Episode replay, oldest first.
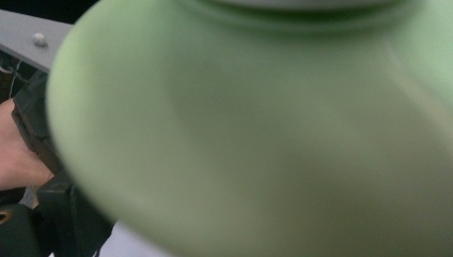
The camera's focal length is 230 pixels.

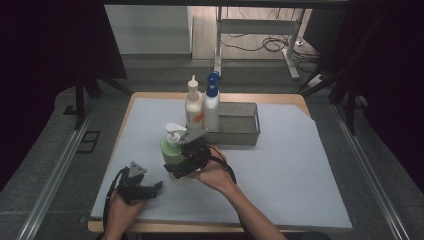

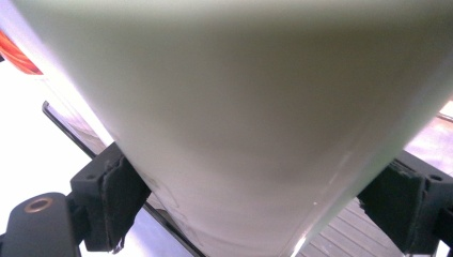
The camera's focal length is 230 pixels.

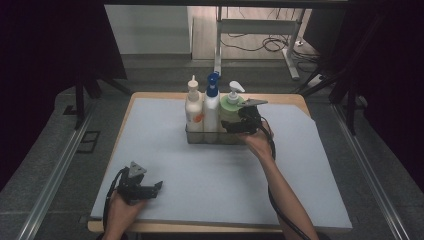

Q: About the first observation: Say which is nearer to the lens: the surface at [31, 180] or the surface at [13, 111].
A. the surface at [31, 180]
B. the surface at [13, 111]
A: B
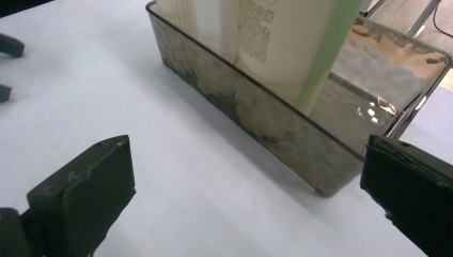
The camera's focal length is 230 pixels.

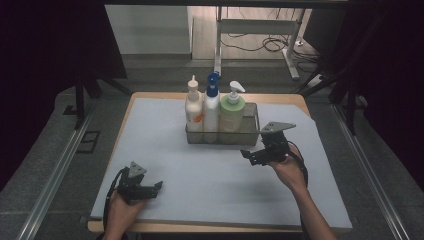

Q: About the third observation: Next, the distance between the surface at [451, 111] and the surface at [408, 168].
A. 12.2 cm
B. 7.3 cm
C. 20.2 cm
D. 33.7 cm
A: A
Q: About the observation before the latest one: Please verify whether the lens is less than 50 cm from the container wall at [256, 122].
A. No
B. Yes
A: B
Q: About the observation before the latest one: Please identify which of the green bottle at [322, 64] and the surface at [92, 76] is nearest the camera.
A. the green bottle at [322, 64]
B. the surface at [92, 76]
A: A
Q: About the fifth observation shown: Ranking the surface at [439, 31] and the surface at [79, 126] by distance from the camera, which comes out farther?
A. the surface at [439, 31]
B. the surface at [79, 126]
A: A
